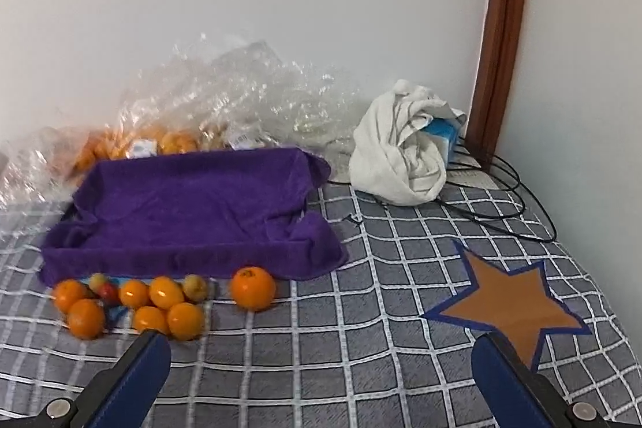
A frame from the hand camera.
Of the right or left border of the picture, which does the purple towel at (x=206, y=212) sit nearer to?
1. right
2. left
2
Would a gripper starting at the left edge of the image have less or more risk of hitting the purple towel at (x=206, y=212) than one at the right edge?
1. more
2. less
1
